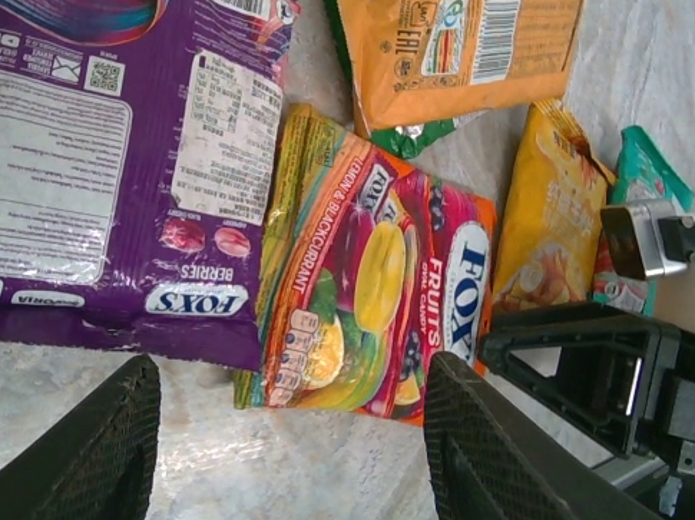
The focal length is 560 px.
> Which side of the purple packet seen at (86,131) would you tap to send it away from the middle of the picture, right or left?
Right.
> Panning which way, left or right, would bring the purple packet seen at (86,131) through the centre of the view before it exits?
Left.
